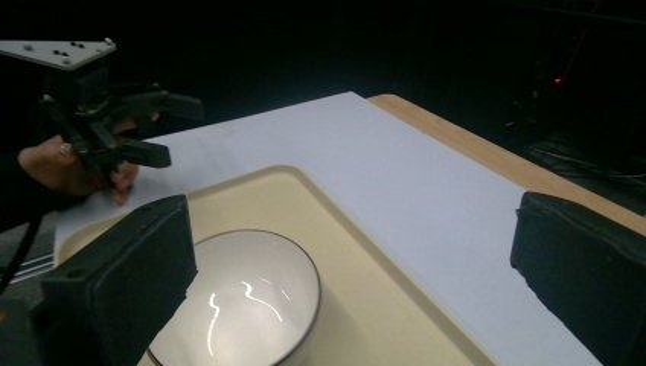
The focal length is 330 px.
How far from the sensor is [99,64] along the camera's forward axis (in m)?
0.32

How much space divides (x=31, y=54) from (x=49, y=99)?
0.04 meters

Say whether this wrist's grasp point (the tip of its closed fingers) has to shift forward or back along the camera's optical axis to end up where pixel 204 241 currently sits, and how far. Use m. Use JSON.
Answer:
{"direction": "forward", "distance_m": 0.144}

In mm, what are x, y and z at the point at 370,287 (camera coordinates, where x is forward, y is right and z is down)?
(295, 43, 93)

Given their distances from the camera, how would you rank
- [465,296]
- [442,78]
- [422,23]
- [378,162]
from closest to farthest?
[465,296], [378,162], [422,23], [442,78]

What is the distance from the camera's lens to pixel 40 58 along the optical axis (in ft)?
0.93

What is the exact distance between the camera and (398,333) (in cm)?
26.1

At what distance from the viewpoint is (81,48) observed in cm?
31.2

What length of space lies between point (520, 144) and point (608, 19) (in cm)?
93.5

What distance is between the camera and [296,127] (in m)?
0.54

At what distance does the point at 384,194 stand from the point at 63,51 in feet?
1.16

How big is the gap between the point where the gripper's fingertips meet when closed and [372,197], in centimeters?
29.3

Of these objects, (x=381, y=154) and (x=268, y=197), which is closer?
(x=268, y=197)

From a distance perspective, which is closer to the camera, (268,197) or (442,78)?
(268,197)

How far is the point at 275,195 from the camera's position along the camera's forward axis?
0.40 metres

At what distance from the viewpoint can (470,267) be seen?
0.32 meters

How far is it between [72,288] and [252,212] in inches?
12.84

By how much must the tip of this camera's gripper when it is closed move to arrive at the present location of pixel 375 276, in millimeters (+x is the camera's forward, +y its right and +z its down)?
(191, 40, 80)

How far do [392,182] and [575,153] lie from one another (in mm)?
1775

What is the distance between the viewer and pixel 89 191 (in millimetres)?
390

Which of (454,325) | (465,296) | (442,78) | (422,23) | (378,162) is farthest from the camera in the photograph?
(442,78)

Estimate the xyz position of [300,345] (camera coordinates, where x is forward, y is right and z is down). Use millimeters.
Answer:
(192, -13, 95)

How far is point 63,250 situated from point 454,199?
1.371 ft

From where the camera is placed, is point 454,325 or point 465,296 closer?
point 454,325

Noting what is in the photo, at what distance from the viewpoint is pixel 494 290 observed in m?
0.30

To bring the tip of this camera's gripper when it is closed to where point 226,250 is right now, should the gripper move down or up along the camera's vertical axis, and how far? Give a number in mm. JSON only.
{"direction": "down", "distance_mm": 46}

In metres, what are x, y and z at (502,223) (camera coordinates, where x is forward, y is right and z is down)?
(0.364, 0.198, 0.045)
